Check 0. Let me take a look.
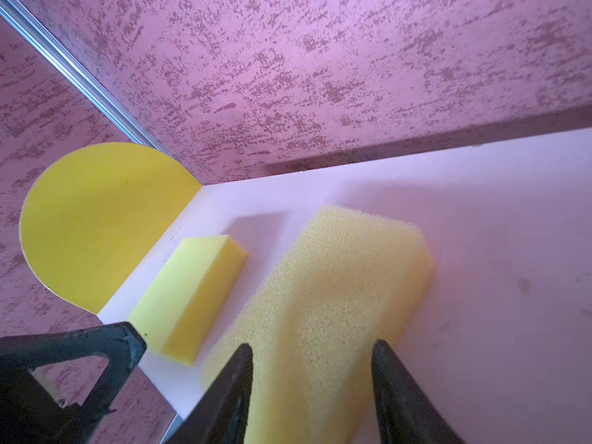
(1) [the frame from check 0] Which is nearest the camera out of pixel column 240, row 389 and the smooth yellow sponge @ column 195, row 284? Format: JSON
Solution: {"answer": "pixel column 240, row 389"}
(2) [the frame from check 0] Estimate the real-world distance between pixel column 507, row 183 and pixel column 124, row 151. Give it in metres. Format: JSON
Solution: {"answer_m": 0.387}
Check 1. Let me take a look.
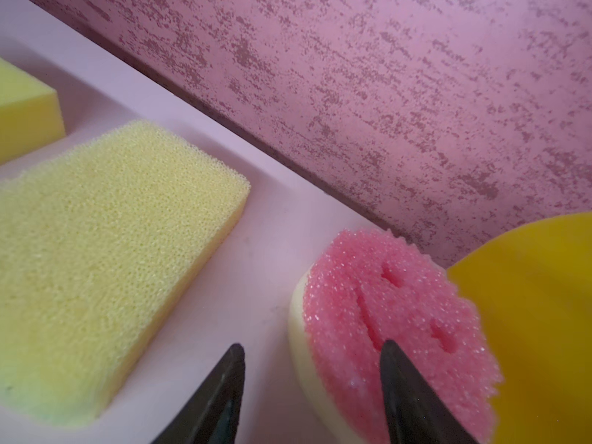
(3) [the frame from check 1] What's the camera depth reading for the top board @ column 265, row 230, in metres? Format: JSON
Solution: {"answer_m": 0.165}
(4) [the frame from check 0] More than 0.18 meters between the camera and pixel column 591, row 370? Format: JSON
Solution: {"answer": false}
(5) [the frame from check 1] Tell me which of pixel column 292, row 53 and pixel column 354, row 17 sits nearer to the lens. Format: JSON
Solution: {"answer": "pixel column 354, row 17"}
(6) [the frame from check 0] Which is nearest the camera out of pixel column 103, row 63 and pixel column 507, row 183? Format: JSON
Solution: {"answer": "pixel column 507, row 183"}
